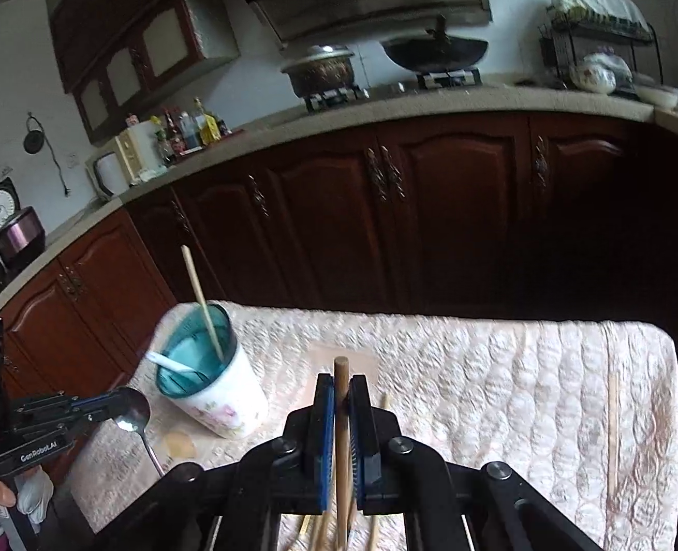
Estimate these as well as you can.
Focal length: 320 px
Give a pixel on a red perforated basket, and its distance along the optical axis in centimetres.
I can't find the red perforated basket in this picture.

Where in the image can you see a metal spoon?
(134, 411)

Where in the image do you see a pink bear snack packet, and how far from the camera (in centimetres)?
There isn't a pink bear snack packet in this view.

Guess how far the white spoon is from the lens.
35.3 centimetres.

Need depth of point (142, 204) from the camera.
118.4 centimetres.

